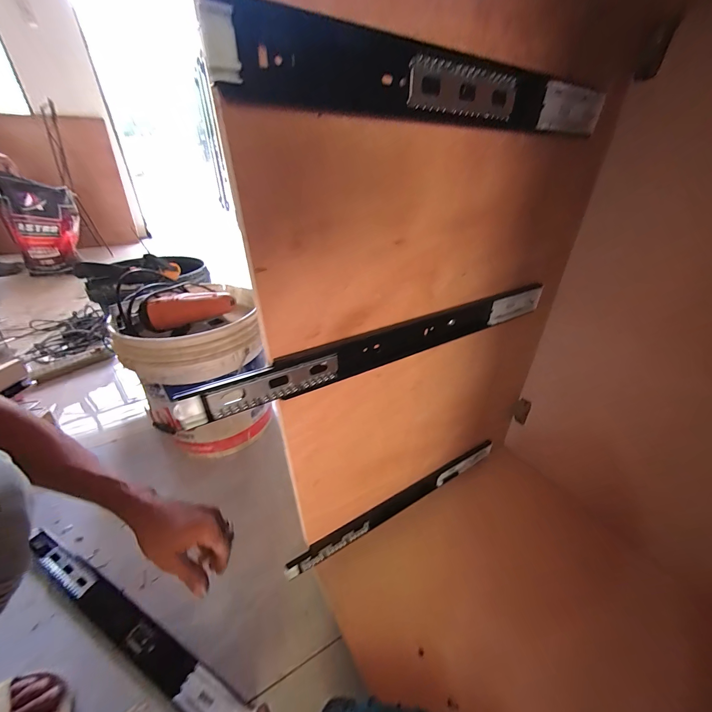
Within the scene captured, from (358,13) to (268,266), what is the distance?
0.168 metres

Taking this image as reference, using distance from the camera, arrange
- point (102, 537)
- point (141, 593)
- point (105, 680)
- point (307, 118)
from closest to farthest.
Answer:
point (307, 118) < point (105, 680) < point (141, 593) < point (102, 537)

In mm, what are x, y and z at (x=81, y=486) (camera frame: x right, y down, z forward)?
(-318, 151, 354)

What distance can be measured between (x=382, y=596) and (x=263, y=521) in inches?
9.48

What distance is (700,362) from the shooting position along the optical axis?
0.479 metres

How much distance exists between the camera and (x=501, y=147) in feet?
0.966

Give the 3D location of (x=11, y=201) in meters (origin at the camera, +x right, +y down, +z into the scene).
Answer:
(-2.016, -0.905, 1.791)

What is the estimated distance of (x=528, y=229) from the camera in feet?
1.254

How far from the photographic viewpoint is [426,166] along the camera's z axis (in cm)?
26.0

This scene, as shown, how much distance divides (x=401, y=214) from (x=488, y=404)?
0.413 m

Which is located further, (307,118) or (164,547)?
(164,547)

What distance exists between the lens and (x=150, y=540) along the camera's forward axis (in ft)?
1.181

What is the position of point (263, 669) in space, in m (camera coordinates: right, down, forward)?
(-0.125, 0.424, 0.414)

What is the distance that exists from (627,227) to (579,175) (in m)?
0.189

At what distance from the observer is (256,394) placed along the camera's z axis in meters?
0.273

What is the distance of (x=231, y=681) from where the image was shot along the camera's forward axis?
40.2cm

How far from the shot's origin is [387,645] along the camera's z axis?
0.423 metres

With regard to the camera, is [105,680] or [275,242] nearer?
[275,242]

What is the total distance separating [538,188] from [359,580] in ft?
2.008

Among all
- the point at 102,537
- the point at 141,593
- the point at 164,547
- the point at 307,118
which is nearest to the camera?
the point at 307,118

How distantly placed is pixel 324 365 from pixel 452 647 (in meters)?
0.417

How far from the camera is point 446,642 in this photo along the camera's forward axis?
40.8 cm

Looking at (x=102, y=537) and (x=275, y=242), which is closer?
(x=275, y=242)
